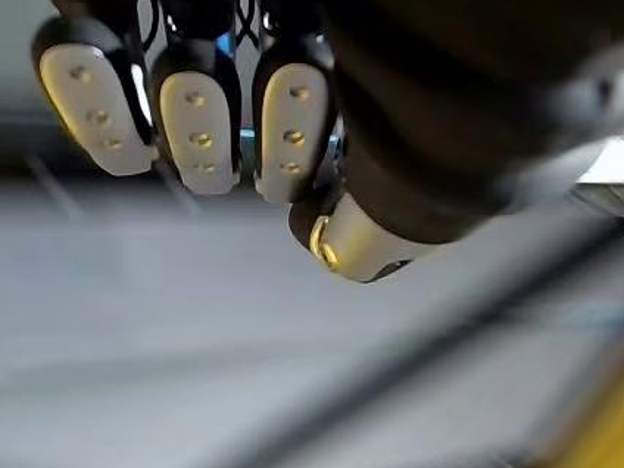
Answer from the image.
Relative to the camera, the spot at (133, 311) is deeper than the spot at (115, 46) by 7 inches.
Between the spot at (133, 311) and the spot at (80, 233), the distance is 3 inches.
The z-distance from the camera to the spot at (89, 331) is 10 inches.
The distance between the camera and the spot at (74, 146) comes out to 7 inches.
